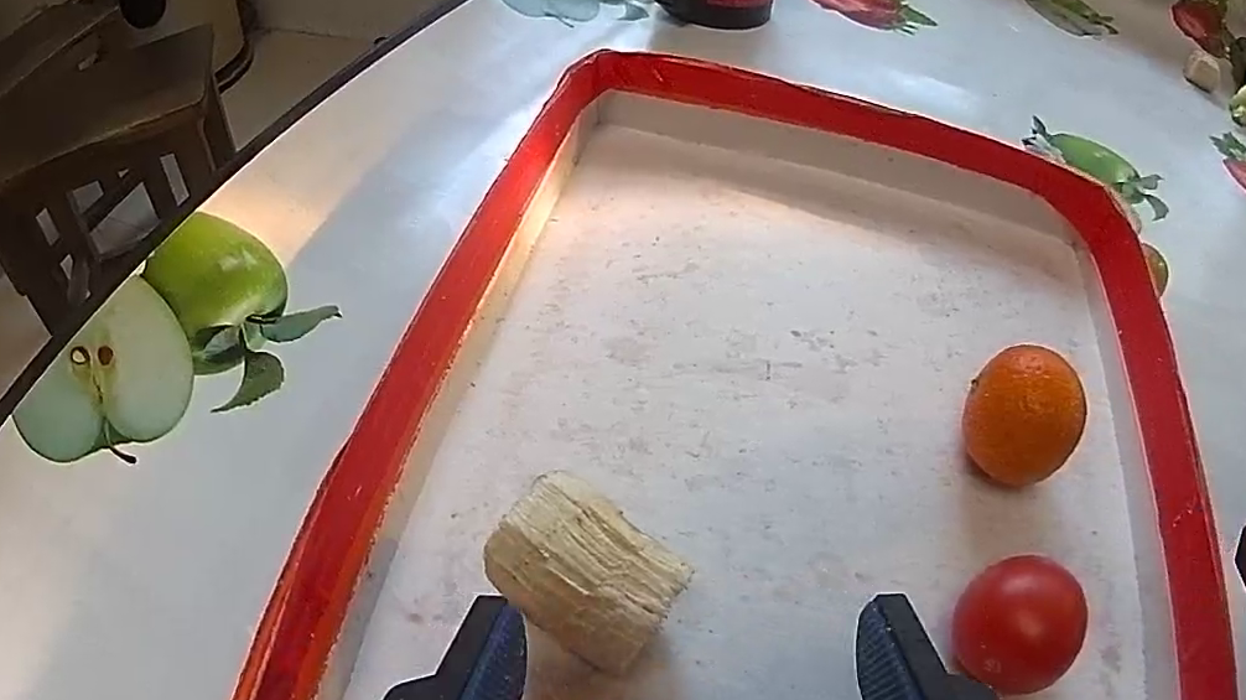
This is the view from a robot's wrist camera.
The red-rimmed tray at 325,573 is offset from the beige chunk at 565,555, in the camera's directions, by 0.05 m left, 0.00 m down and 0.01 m back.
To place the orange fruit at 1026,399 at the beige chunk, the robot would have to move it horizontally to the left in the image.
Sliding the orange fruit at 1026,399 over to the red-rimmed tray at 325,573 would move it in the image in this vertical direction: down.
